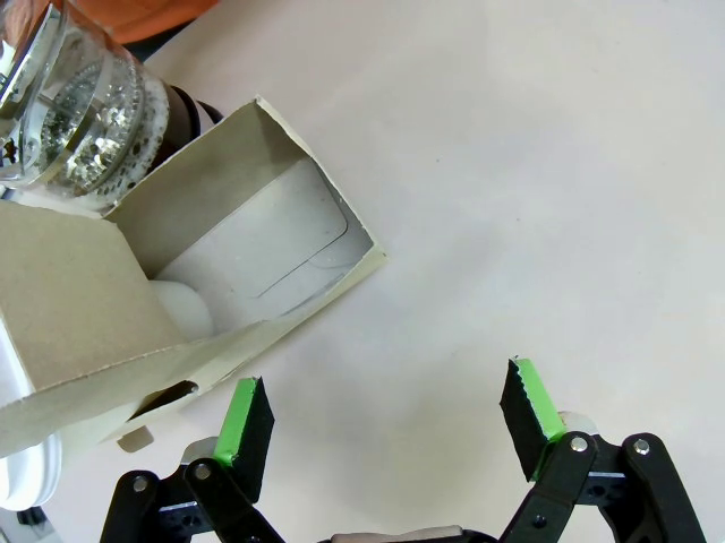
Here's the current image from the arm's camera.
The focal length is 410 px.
Tell me how far into the scene point x=92, y=40 sits, measured from the camera.
1. 5.2 in 2. 3.0 in
-> 1
If I'm looking through this camera, how far away is the carrier located at x=228, y=243?
1. 10.1 in 2. 21.5 in
-> 1
distance camera point x=206, y=283
1. 4.9 in 2. 10.2 in 3. 20.9 in 4. 2.4 in
-> 2
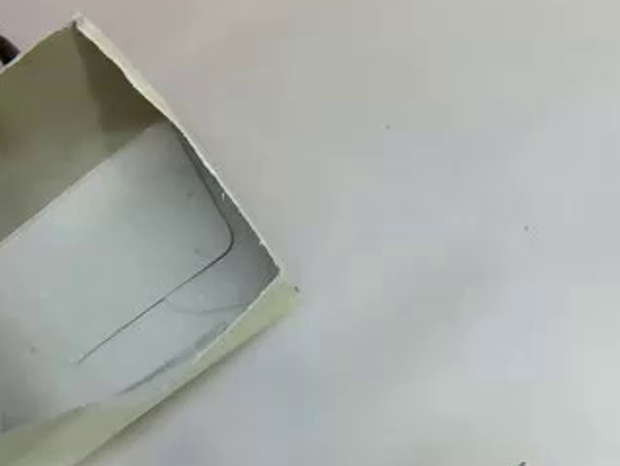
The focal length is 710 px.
Tell me how far into the scene point x=299, y=244 sits, measured from the camera.
1. 20.6 in 2. 9.6 in
-> 2
If I'm looking through this camera, how far away is point x=336, y=463?
1. 25.2 in 2. 42.0 in 3. 9.0 in 4. 15.1 in
-> 3
distance camera point x=137, y=293
1. 13.9 in 2. 9.7 in
-> 2
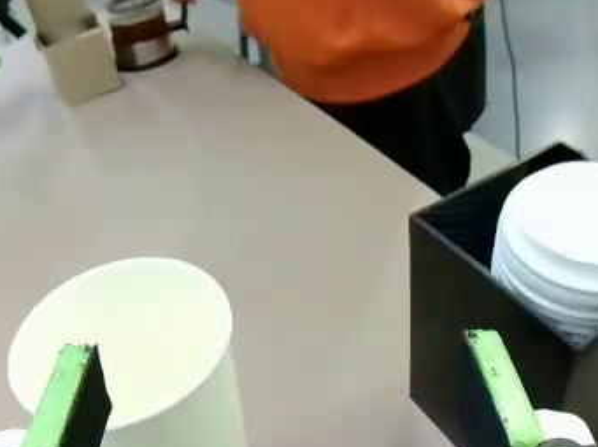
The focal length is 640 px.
Tell me how far into the scene point x=558, y=267 sits, measured from the camera.
1. 10.2 in 2. 39.8 in 3. 20.2 in 4. 5.2 in
-> 1
If I'm looking through this camera, how far away is point x=327, y=351?
1. 27.7 in 2. 45.3 in 3. 16.9 in
-> 3
distance camera point x=290, y=265
1. 10.2 in 2. 19.9 in 3. 5.2 in 4. 38.7 in
-> 2
